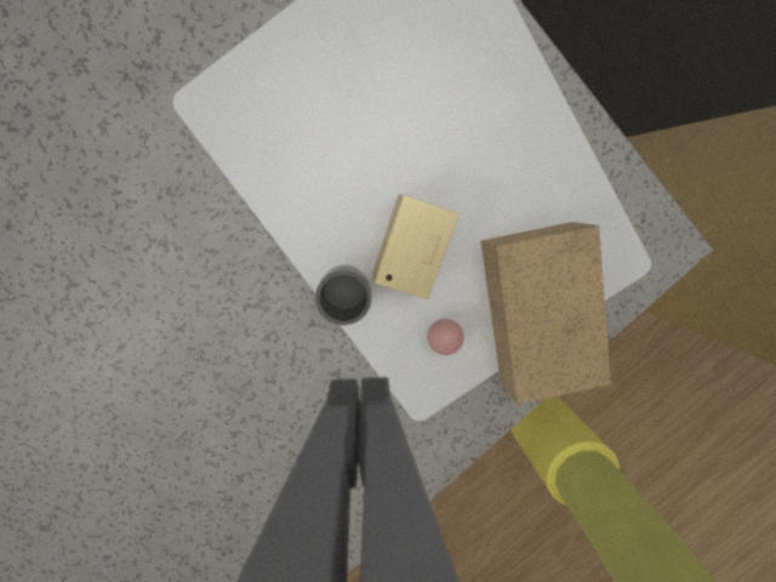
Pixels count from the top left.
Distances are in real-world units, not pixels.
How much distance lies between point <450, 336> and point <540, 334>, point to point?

about 9 cm

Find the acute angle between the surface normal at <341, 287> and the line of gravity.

about 0 deg

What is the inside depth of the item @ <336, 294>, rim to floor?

about 4 cm

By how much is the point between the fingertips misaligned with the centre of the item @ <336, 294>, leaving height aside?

about 5 cm

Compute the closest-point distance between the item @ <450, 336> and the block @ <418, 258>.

about 4 cm

